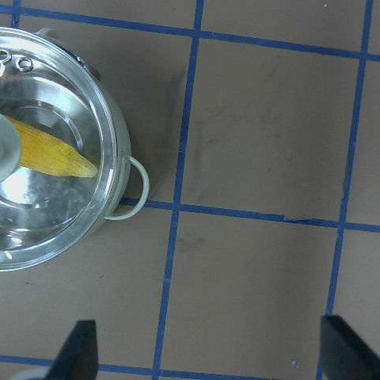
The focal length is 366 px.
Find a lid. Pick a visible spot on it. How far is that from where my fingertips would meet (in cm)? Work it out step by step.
Where the fingertips would meet: pixel (205, 325), depth ~ 16.0 cm
Lid: pixel (43, 214), depth ~ 42.6 cm
Ahead = object depth - fingertip depth = 42.6 - 16.0 = 26.6 cm
Right of the fingertips ~ -17.2 cm
Down from the fingertips ~ -2.8 cm
Straight-line distance = sqrt(ahead**2 + right**2 + down**2) = sqrt(26.6**2 + (-17.2)**2 + (-2.8)**2) = 31.8 cm
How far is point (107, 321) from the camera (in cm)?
51.5
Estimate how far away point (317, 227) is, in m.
0.52
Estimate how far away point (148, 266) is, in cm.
51.4
